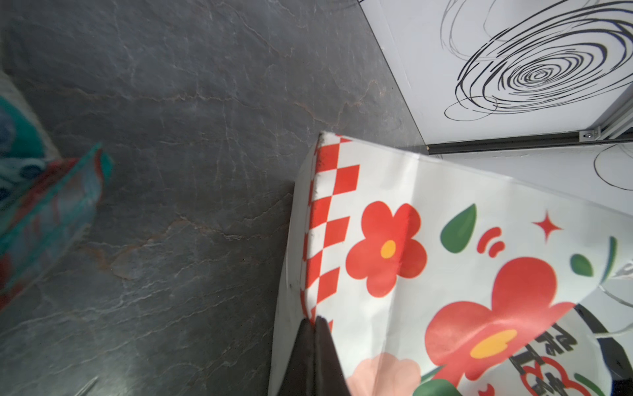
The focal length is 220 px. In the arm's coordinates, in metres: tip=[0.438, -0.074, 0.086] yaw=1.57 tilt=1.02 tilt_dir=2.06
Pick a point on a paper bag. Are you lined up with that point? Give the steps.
Paper bag: pixel (440, 260)
Spot straight below the gripper: (211, 282)
Gap right in the image ≈ 0.044 m
Gap up in the image ≈ 0.023 m
Image right, in the arm's axes = (cos(yaw), sin(yaw)) = (cos(1.57), sin(1.57)) = (0.001, 1.000)
Image up, in the arm's axes = (-sin(yaw), cos(yaw)) = (-1.000, 0.001)
Move = gap right × image right + gap up × image up = 0.044 × (0.001, 1.000) + 0.023 × (-1.000, 0.001) = (-0.023, 0.044) m
Goal = tip + move = (0.438, -0.074) + (-0.023, 0.044) = (0.415, -0.030) m
Distance to move = √((-0.023)² + 0.044²) = 0.050 m
Lined up (within 0.02 m)? 0.050 ≥ 0.02, so no
